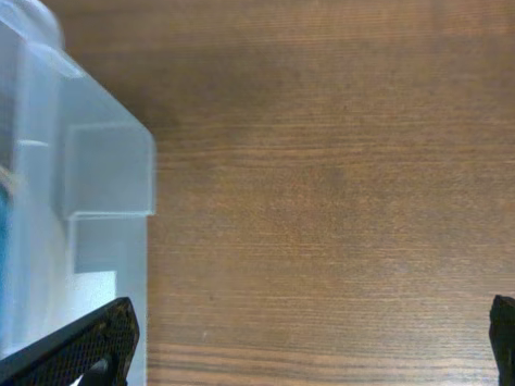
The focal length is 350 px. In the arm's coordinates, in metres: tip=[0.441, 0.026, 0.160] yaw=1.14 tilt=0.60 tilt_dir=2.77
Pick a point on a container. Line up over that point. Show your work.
Container: pixel (46, 124)
Going straight down, the gripper lands at: (316, 276)
Offset right in the picture ≈ -0.114 m
Offset up in the picture ≈ 0.072 m
Picture right, in the arm's axes = (cos(yaw), sin(yaw)) = (cos(1.14), sin(1.14)) = (0.418, 0.909)
Picture up, in the arm's axes = (-sin(yaw), cos(yaw)) = (-0.909, 0.418)
Move = offset right * picture right + offset up * picture up = -0.114 * (0.418, 0.909) + 0.072 * (-0.909, 0.418) = (-0.113, -0.074) m
New position = tip + move = (0.441, 0.026) + (-0.113, -0.074) = (0.328, -0.048) m
Distance to move = sqrt((-0.113)^2 + (-0.074)^2) = 0.135 m
Lined up before moving (within 0.02 m)? 0.135 >= 0.02, so no
